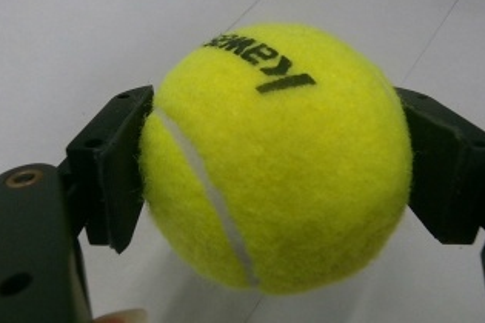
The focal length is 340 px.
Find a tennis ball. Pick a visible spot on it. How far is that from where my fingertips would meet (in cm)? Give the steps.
Where the fingertips would meet: at (261, 124), depth ≈ 10.8 cm
Tennis ball: at (276, 154), depth ≈ 6.7 cm
Ahead = object depth - fingertip depth = 6.7 - 10.8 = -4.1 cm
Right of the fingertips ≈ 0.1 cm
Down from the fingertips ≈ 0.8 cm
Straight-line distance = √(ahead² + right² + down²) = √((-4.1)² + 0.1² + 0.8²) = 4.2 cm
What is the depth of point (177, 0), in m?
0.190
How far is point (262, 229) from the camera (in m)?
0.069
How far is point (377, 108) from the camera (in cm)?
7.5
